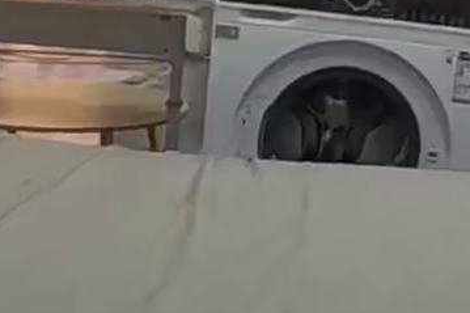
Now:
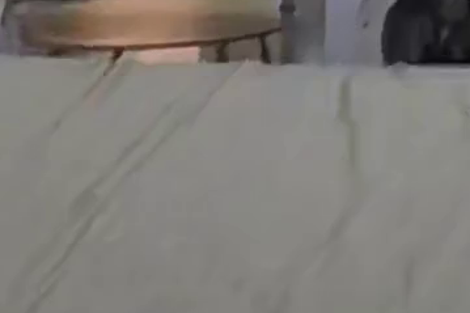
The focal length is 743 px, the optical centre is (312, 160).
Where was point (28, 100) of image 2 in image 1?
out of view
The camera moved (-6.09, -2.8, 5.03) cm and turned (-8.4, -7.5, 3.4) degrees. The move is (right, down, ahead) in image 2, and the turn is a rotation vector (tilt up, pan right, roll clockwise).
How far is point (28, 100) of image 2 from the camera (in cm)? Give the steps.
Same point in image 1: out of view, so can't triangulate
Depth ≈ 81.0 cm
